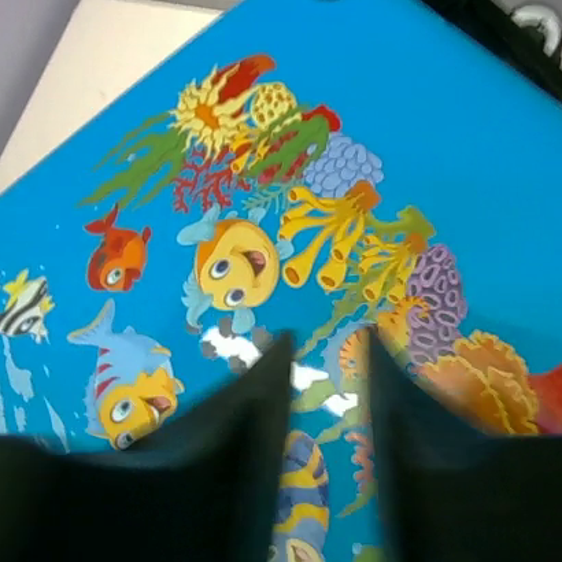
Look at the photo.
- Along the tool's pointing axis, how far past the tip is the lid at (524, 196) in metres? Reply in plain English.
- Approximately 0.075 m.
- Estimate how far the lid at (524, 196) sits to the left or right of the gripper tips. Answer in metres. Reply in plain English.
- About 0.074 m to the right.
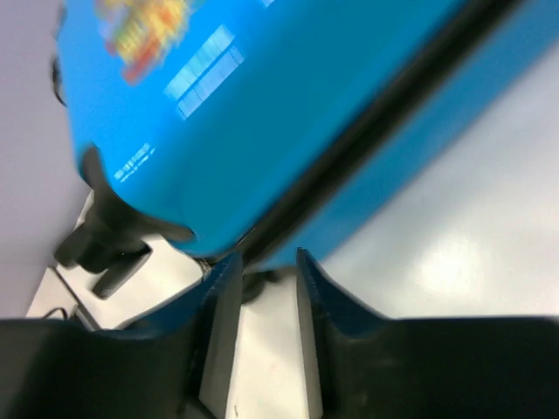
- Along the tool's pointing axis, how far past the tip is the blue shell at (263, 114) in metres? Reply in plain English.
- Approximately 0.083 m.
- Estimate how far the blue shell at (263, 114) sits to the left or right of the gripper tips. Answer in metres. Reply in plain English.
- About 0.004 m to the left.
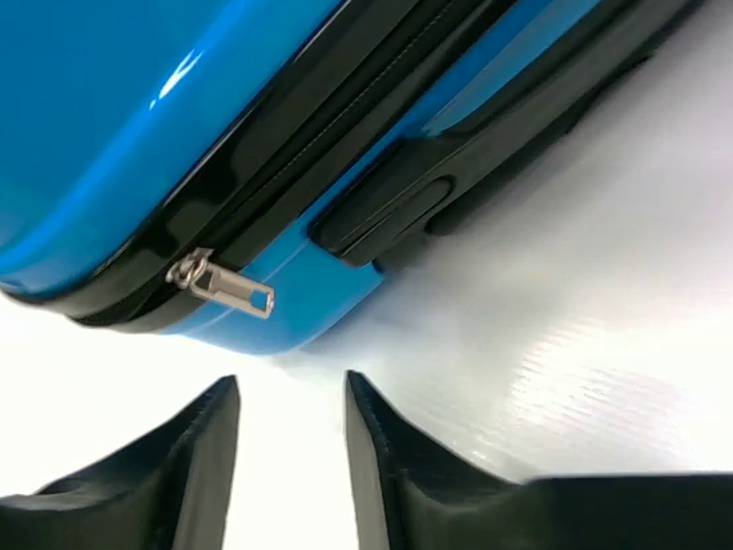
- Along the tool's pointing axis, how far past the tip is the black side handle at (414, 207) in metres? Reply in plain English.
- Approximately 0.056 m.
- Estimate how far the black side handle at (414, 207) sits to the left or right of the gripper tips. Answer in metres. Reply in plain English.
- About 0.041 m to the right.
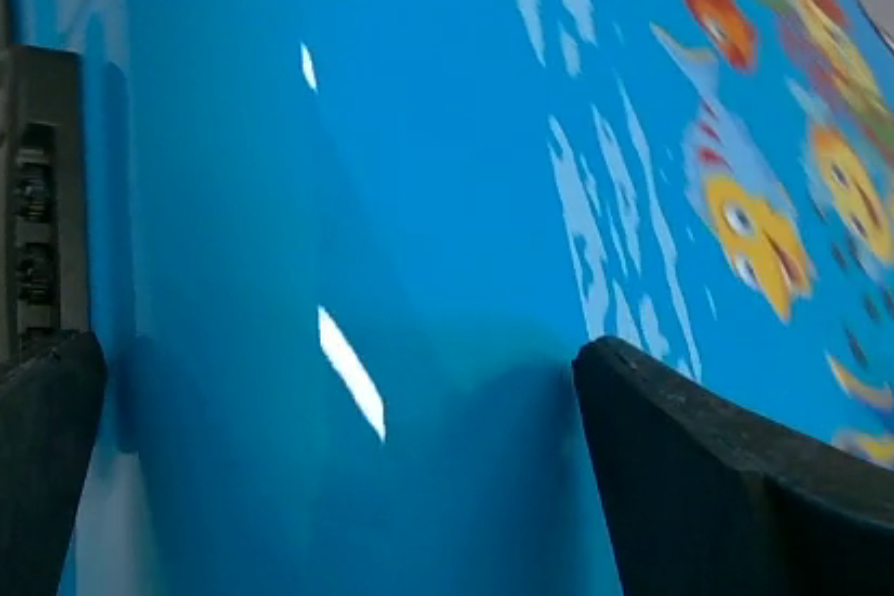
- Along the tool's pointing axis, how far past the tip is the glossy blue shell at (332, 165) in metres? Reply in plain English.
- Approximately 0.016 m.
